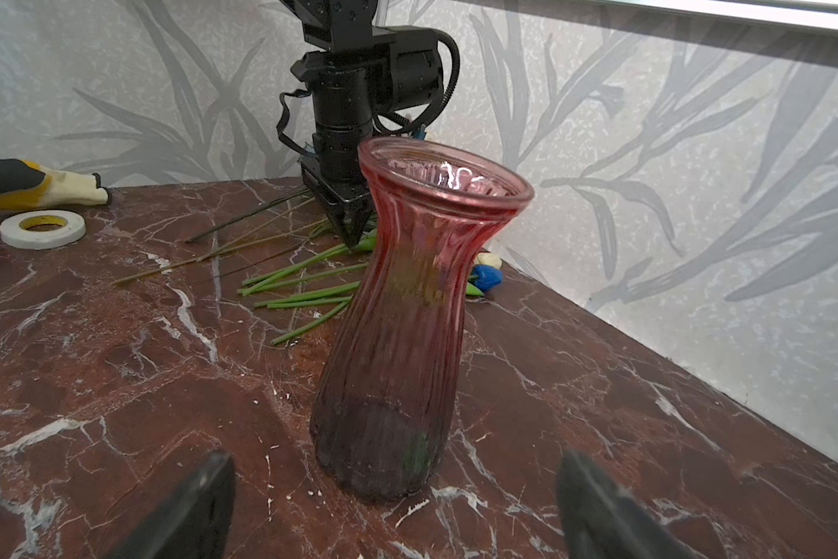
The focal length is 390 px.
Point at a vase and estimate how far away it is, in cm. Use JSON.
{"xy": [446, 197], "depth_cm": 17.9}
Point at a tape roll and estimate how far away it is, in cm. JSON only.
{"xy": [66, 221], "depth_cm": 46.3}
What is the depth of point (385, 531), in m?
0.260
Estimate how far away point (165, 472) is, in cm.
26.1
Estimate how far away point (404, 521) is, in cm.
26.9
